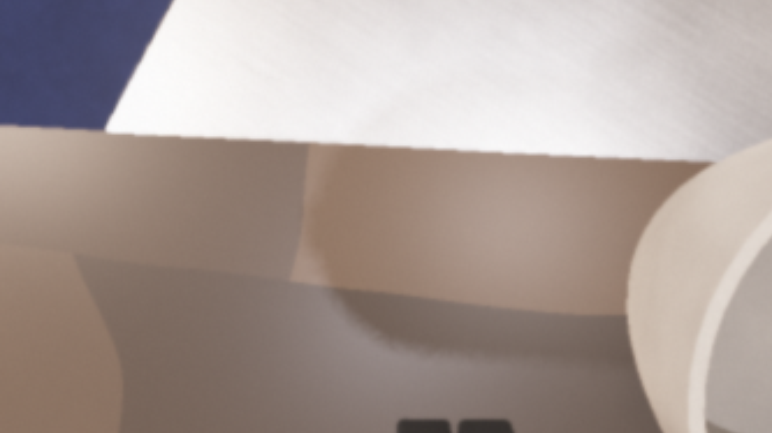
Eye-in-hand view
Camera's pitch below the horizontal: 81°
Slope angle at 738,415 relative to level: 0°
